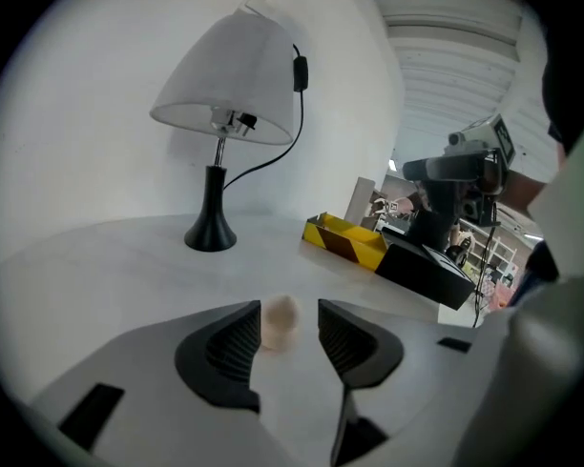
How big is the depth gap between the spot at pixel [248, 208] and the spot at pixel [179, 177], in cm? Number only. 18.1
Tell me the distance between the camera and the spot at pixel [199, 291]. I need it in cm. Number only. 15.3
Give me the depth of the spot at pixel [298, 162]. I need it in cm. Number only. 52.0
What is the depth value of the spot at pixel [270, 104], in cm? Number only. 12.4
